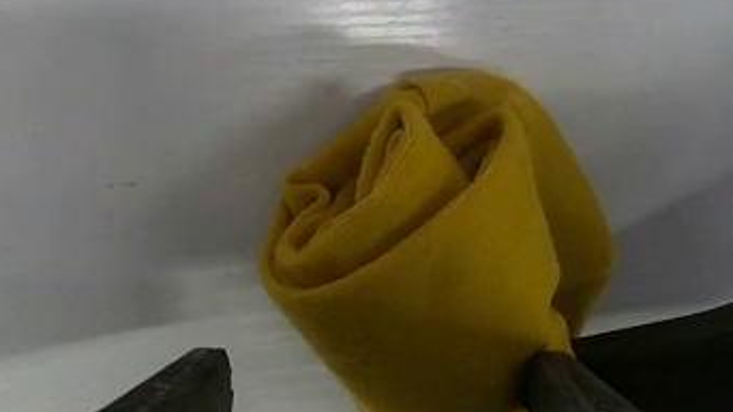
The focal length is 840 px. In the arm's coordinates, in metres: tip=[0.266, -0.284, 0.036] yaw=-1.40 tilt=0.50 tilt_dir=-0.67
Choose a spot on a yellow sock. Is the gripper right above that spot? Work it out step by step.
Yellow sock: pixel (440, 249)
Going straight down, the gripper lands at: (378, 363)
Offset right in the image: about 0.008 m
Offset up in the image: about 0.026 m
Image right, in the arm's axes = (cos(yaw), sin(yaw)) = (cos(-1.40), sin(-1.40)) = (0.170, -0.985)
Image up, in the arm's axes = (-sin(yaw), cos(yaw)) = (0.985, 0.170)
Move = offset right * image right + offset up * image up = 0.008 * (0.170, -0.985) + 0.026 * (0.985, 0.170) = (0.027, -0.003) m
New position = tip + move = (0.266, -0.284) + (0.027, -0.003) = (0.293, -0.287) m
Length of the move = sqrt(0.027^2 + (-0.003)^2) = 0.027 m
Lined up (within 0.02 m)? 0.027 >= 0.02, so no
